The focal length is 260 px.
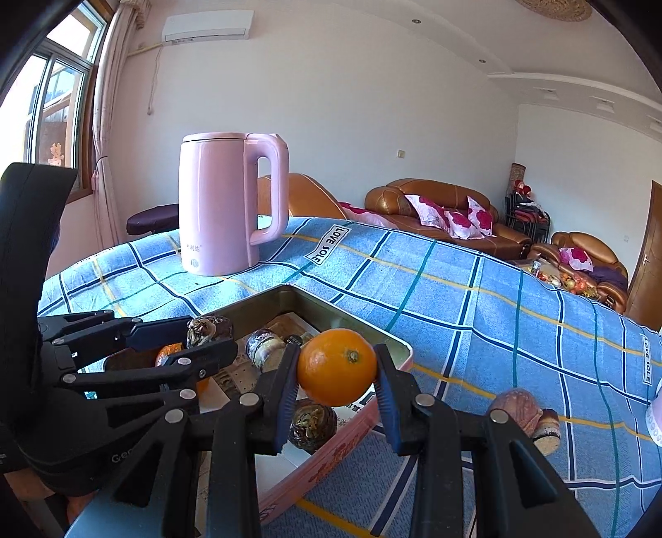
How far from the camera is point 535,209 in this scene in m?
2.666

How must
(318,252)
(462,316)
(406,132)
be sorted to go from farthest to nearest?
(406,132) → (318,252) → (462,316)

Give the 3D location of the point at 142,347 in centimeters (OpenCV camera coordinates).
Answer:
(-12.3, 4.0, 12.6)

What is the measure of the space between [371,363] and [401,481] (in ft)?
0.340

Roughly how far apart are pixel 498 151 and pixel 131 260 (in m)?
4.382

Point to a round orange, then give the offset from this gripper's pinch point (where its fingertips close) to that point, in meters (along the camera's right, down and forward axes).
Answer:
[337,366], offset (0.000, -0.005, -0.034)

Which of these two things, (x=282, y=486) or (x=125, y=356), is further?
(x=125, y=356)

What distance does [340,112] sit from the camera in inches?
78.94

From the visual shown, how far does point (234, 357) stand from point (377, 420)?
0.111m

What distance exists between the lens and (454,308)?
0.297m

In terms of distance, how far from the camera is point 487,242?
88.77 inches

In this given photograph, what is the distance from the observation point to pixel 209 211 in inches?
12.73

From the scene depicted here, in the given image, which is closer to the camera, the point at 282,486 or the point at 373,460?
the point at 282,486

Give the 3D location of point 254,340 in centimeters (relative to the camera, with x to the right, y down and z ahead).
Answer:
(-6.4, 4.5, 19.6)

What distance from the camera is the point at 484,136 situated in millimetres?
2718

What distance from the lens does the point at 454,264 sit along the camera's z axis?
34.8cm

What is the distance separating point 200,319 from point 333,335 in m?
0.103

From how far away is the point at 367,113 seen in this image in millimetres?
2096
